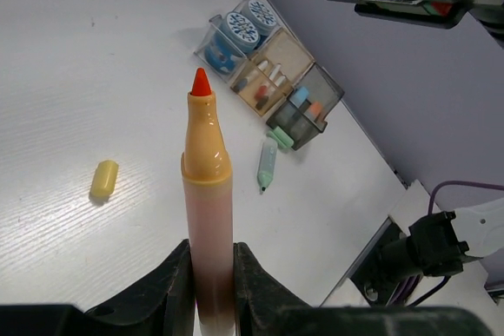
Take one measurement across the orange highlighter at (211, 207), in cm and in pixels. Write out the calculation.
Physical size: about 1.3 cm
Edge pixels: (187, 210), (231, 205)
Size in pixels = sqrt((231 - 187)^2 + (210 - 205)^2) = 44 px
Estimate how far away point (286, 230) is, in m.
0.50
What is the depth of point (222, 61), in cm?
54.5
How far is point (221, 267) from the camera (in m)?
0.11
